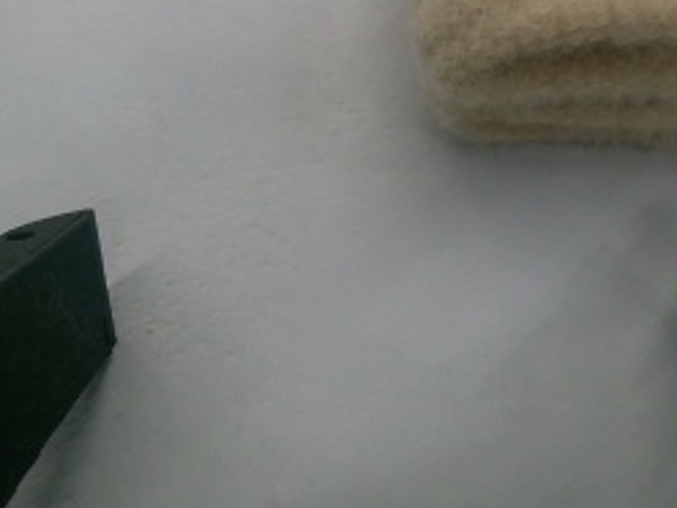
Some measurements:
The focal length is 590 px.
* **nearest to cam (the point at (x=12, y=20)|the point at (x=135, y=391)):** the point at (x=135, y=391)
* **lens-to-point at (x=116, y=331) distance:** 9.8 cm
* **deeper object, the point at (x=328, y=454) vs the point at (x=274, y=20):** the point at (x=274, y=20)
* **estimated depth of the point at (x=318, y=460):** 9.0 cm
* **viewer distance to the point at (x=536, y=277):** 10.0 cm
